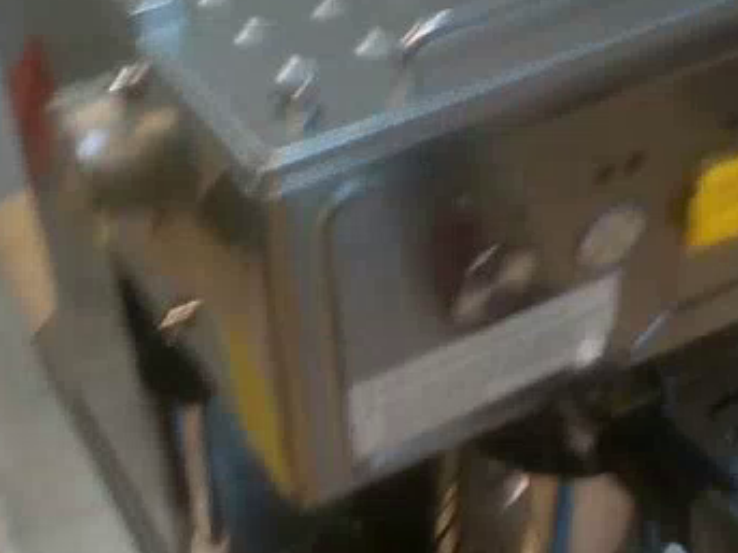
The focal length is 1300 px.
The mug near column 526, row 536 lies at roughly 0.428 m from the camera.
The spot at column 321, row 530 lies at roughly 0.490 m from the camera.
The spot at column 508, row 132 lies at roughly 0.252 m from the camera.
The spot at column 429, row 358 lies at roughly 0.279 m from the camera.
The spot at column 338, row 119 lies at roughly 0.239 m from the camera.
The spot at column 485, row 373 lies at roughly 0.293 m from the camera.
The camera is separated from the spot at column 235, row 474 by 0.446 m.
